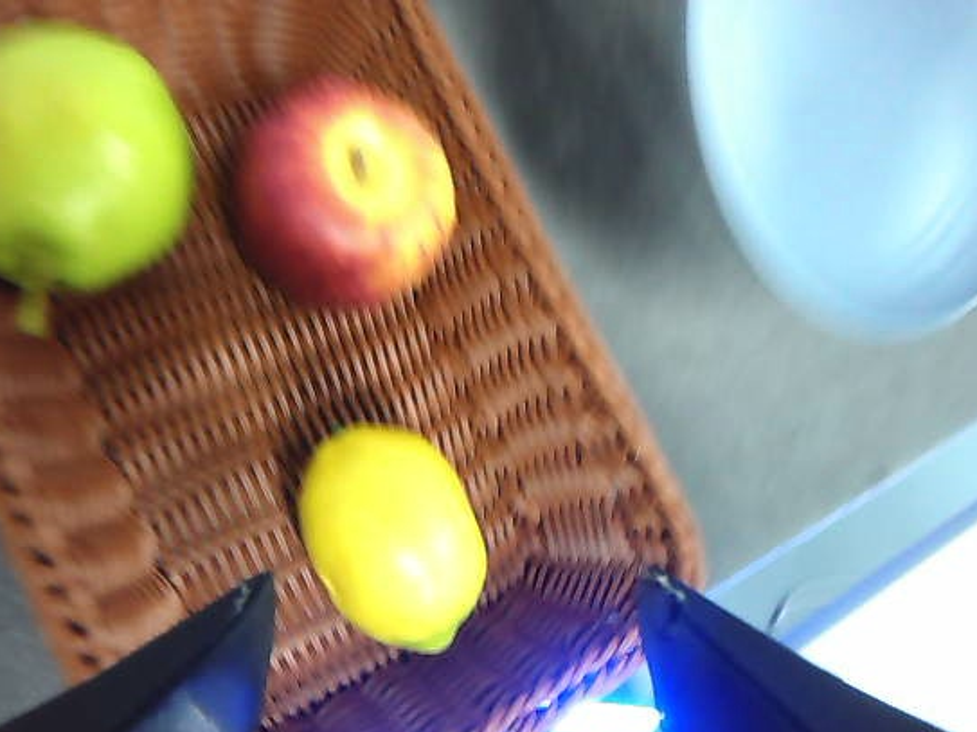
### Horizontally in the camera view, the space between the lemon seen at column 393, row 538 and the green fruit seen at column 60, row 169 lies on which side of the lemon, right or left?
left

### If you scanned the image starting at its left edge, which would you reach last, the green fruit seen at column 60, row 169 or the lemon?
the lemon

